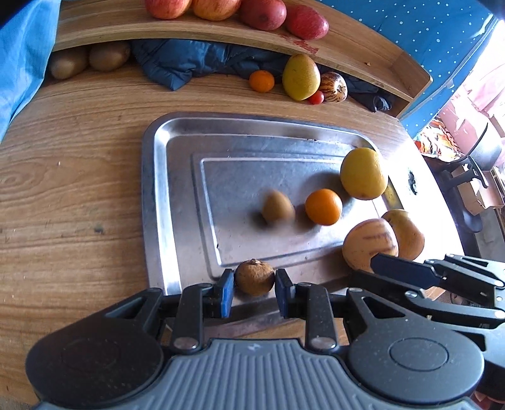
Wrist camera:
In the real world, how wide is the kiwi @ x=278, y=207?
about 2.7 cm

